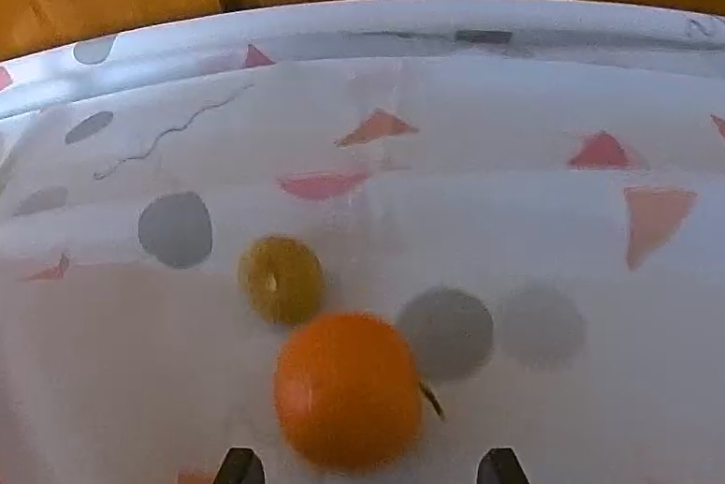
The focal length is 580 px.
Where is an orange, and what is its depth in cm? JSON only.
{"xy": [347, 396], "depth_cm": 13.1}
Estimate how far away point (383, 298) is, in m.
0.179
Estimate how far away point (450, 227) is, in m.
0.180
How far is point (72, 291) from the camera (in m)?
0.194
